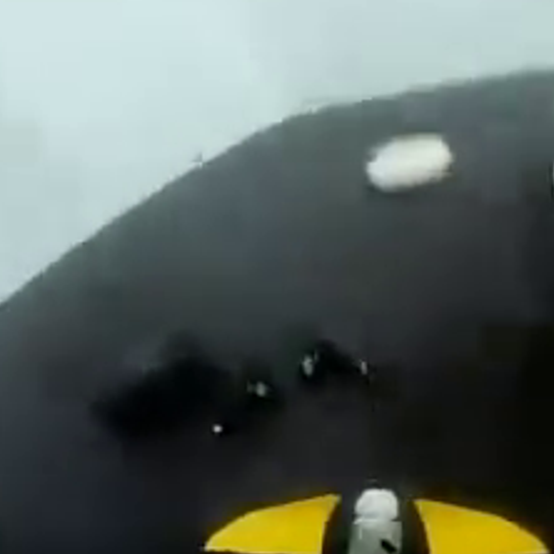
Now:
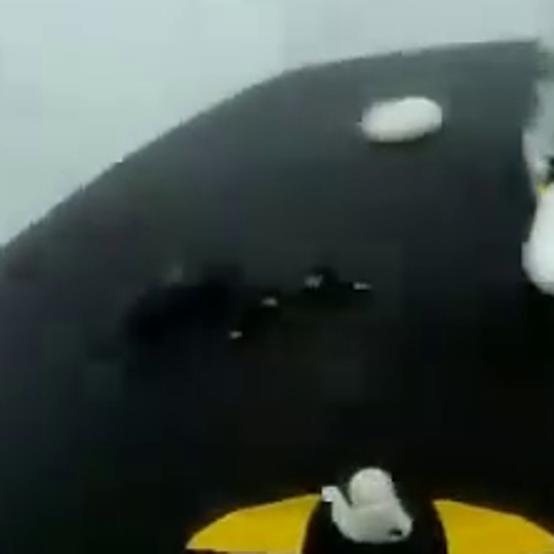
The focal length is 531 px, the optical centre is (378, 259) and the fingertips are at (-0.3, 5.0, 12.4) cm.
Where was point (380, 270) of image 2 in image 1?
[394, 336]
